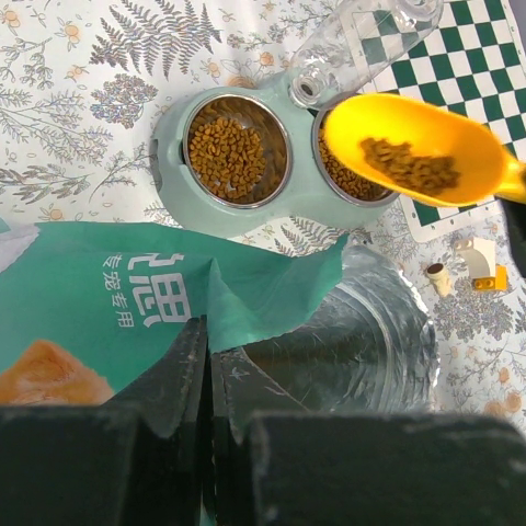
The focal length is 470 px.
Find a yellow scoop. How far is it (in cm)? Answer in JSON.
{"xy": [378, 115], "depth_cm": 30.5}
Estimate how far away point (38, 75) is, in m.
0.464
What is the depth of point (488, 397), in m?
0.624
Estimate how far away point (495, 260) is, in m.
0.659
